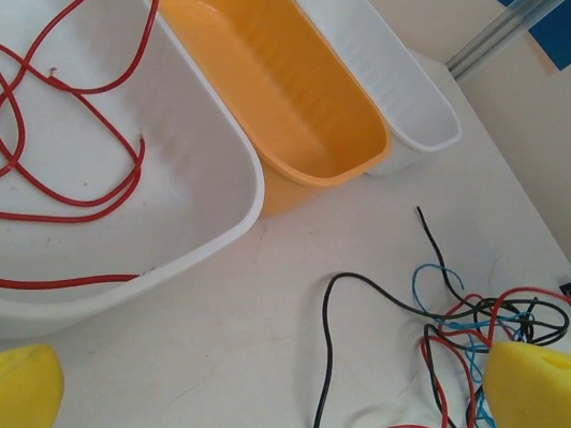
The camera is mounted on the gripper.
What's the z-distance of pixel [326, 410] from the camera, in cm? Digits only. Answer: 25.6
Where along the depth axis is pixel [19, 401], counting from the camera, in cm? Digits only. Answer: 7.9
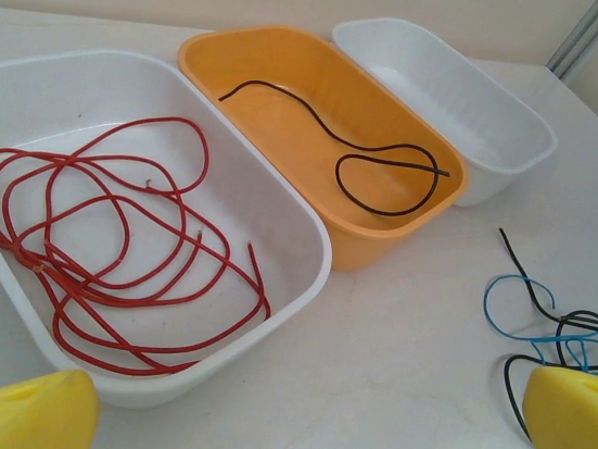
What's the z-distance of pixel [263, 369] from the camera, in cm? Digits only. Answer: 26.4
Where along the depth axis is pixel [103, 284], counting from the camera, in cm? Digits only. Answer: 25.9
